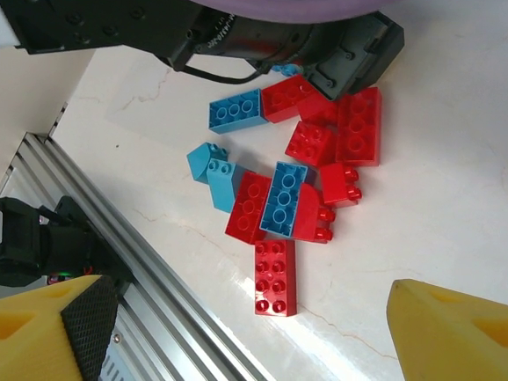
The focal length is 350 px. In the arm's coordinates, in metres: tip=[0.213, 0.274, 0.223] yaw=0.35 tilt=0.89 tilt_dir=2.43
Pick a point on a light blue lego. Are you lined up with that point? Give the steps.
Light blue lego: pixel (224, 174)
Where the gripper would land if lowered vertically: (389, 278)
Gap right in the image ~ -0.131 m
Gap up in the image ~ 0.093 m
Image right, in the arm's axes = (cos(yaw), sin(yaw)) = (cos(0.35), sin(0.35)) = (0.939, 0.343)
Image up, in the arm's axes = (-sin(yaw), cos(yaw)) = (-0.343, 0.939)
Move = gap right * image right + gap up * image up = -0.131 * (0.939, 0.343) + 0.093 * (-0.343, 0.939) = (-0.155, 0.042) m
Target = tip + move = (0.213, 0.274) + (-0.155, 0.042) = (0.058, 0.316) m
Distance to move = sqrt((-0.155)**2 + 0.042**2) = 0.161 m
Lined up (within 0.02 m)? 0.161 >= 0.02, so no
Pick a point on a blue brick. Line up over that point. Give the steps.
Blue brick: pixel (240, 112)
Where the gripper would land if lowered vertically: (389, 278)
Gap right in the image ~ -0.124 m
Gap up in the image ~ 0.161 m
Image right, in the arm's axes = (cos(yaw), sin(yaw)) = (cos(0.35), sin(0.35)) = (0.939, 0.343)
Image up, in the arm's axes = (-sin(yaw), cos(yaw)) = (-0.343, 0.939)
Move = gap right * image right + gap up * image up = -0.124 * (0.939, 0.343) + 0.161 * (-0.343, 0.939) = (-0.172, 0.109) m
Target = tip + move = (0.213, 0.274) + (-0.172, 0.109) = (0.041, 0.383) m
Distance to move = sqrt((-0.172)**2 + 0.109**2) = 0.204 m
Lined up already (within 0.02 m)? 0.204 >= 0.02, so no
